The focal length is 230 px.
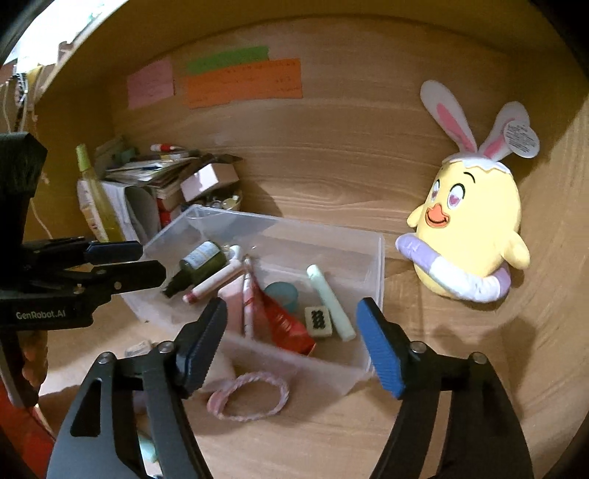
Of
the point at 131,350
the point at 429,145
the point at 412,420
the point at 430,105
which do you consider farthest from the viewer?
the point at 429,145

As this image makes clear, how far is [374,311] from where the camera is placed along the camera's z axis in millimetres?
99

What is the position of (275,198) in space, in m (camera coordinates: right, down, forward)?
(-0.026, -0.081, 0.395)

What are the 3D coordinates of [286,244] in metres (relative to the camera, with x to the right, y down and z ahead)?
(-0.004, 0.000, 0.290)

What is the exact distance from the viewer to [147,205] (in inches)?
12.50

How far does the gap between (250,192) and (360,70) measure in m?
0.28

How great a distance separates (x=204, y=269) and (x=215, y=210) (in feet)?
0.27

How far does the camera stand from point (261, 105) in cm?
30.4

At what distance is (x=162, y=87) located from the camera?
30.9cm

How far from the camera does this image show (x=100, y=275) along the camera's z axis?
9.9 cm

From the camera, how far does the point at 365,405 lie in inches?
6.32

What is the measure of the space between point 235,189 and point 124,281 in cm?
28.8

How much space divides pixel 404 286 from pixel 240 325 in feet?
0.70

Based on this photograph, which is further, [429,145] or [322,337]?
[429,145]

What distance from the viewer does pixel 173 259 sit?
277 millimetres

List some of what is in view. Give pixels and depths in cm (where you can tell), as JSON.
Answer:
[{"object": "pale green stick", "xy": [331, 302], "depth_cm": 24.0}, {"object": "pink braided ring", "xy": [249, 396]}, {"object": "teal cap", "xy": [282, 295], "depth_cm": 24.7}, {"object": "dark green bottle", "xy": [201, 264], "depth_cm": 26.3}, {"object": "red packet", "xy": [284, 321], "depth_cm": 18.2}, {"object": "clear bin", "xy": [374, 265]}]

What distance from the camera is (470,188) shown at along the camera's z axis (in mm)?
176

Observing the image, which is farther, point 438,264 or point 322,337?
point 322,337
